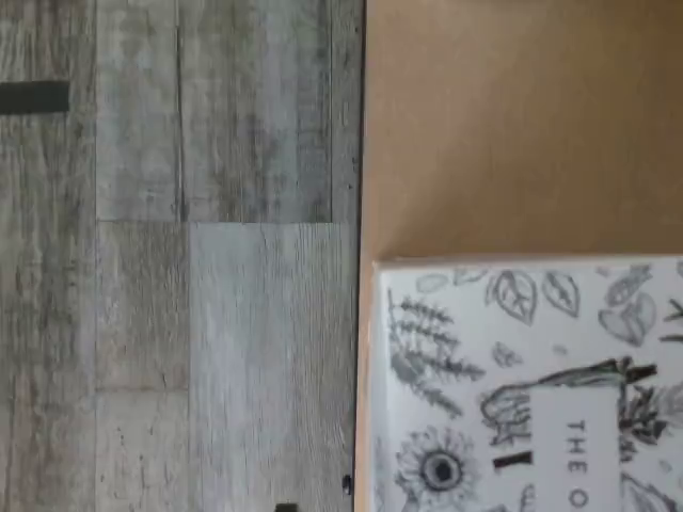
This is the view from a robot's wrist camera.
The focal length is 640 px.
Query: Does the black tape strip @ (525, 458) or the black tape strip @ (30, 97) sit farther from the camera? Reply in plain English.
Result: The more distant is the black tape strip @ (30, 97).
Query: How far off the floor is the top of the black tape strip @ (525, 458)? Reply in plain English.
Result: It reaches 0.260 m.
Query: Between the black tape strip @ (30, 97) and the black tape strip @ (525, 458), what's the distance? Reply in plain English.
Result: Estimated: 0.360 m.
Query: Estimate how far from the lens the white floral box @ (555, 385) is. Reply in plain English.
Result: It's about 0.112 m away.
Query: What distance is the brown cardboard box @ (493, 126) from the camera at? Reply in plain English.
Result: Looks like 0.294 m.
